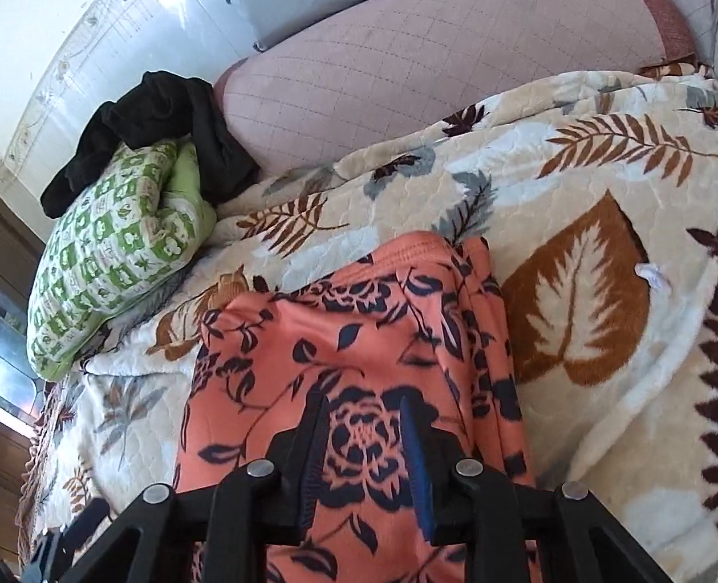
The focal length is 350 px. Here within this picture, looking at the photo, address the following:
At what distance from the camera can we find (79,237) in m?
0.39

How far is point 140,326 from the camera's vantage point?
16.91 inches

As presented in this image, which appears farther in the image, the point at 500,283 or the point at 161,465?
the point at 161,465

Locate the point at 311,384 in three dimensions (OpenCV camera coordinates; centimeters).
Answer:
(-2.8, 5.4, 19.8)

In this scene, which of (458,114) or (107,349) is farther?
(107,349)

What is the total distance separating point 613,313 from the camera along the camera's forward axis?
18.3 centimetres

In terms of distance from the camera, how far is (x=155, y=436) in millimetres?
302

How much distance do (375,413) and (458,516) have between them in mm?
107

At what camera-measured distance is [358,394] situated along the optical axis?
178 mm

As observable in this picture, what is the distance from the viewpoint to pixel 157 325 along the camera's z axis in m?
0.40

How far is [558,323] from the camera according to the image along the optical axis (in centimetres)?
20.0

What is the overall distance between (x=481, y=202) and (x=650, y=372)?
0.20 metres

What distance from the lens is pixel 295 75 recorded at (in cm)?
39.0

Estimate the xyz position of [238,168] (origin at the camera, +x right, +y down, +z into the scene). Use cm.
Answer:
(-16.2, -16.5, 43.0)

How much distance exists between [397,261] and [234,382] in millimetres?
141

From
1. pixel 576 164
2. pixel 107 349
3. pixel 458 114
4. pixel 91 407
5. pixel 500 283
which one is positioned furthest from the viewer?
pixel 107 349

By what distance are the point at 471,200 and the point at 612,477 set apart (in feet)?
0.80

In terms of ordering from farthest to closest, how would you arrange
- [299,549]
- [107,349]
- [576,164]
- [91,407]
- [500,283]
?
[107,349] > [91,407] > [576,164] > [500,283] > [299,549]

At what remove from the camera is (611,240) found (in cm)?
21.1

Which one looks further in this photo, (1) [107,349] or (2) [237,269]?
(1) [107,349]

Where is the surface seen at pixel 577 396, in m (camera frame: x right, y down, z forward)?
(0.127, 0.060, 0.168)

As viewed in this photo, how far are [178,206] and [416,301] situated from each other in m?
0.37

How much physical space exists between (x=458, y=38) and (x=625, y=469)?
0.44m
